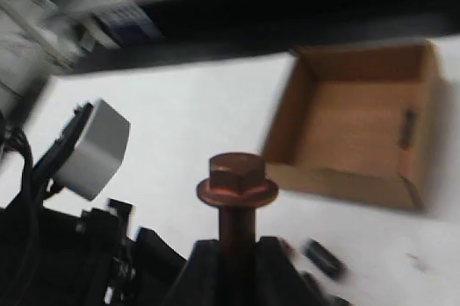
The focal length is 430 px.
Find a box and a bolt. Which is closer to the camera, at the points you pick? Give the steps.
Box: at (348, 138), depth ≈ 45.9 cm
Bolt: at (238, 188), depth ≈ 9.6 cm
Compare the depths: 9.6 < 45.9
Closer: bolt
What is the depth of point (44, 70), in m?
2.899
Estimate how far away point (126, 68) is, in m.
0.817
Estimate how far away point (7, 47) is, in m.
2.780
